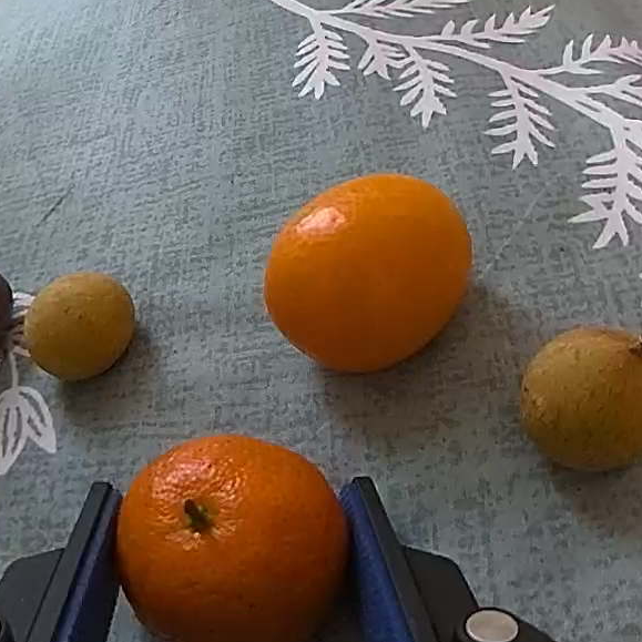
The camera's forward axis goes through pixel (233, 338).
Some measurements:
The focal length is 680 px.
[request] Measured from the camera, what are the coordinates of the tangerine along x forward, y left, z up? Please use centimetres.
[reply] (9.6, -0.1, -3.3)
